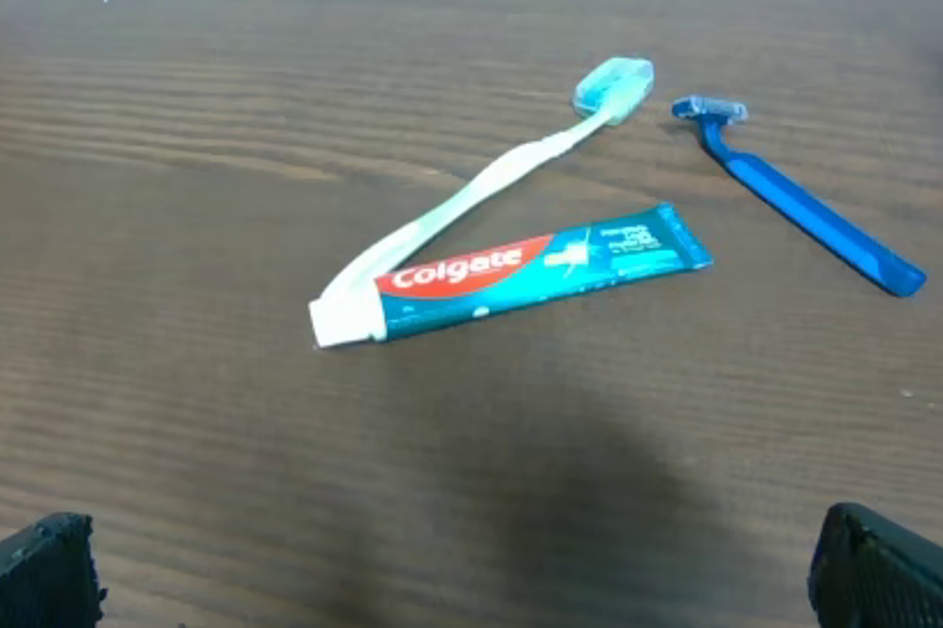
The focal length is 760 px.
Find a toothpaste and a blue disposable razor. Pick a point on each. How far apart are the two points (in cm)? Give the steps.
Toothpaste: at (626, 249), depth ~ 27.5 cm
Blue disposable razor: at (714, 112), depth ~ 32.4 cm
Difference across the image ~ 8.0 cm
Depth difference = 32.4 - 27.5 = 4.9 cm
Distance = sqrt(difference across the image**2 + depth difference**2) = sqrt(8.0**2 + 4.9**2) = 9.4 cm
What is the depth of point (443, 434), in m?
0.242
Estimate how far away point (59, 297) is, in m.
0.285
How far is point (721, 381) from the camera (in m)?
0.251
